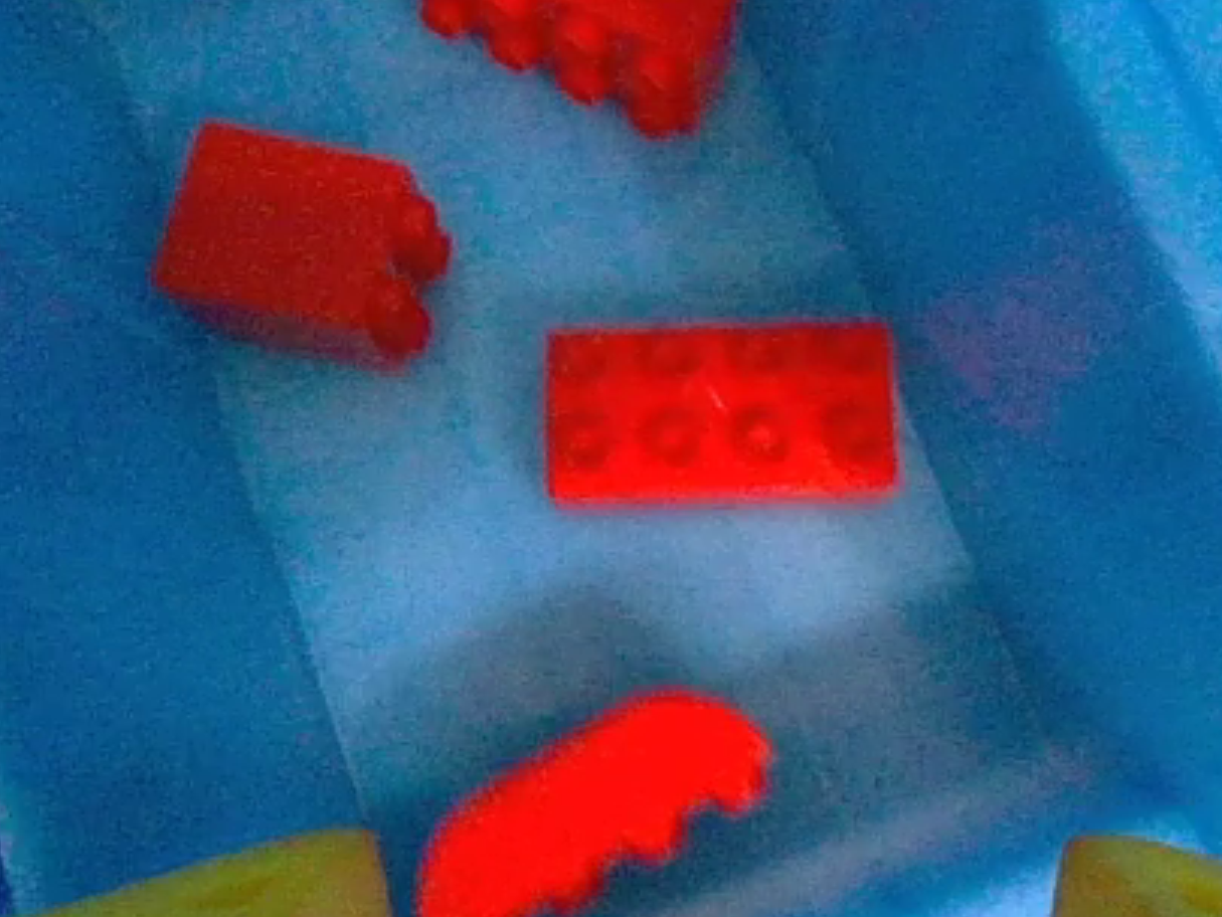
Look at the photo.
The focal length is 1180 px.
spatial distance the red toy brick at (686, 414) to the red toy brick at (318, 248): 7.1 centimetres.
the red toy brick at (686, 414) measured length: 6.3 centimetres.
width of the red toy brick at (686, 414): 3.2 centimetres.
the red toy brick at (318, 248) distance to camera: 20.5 centimetres.
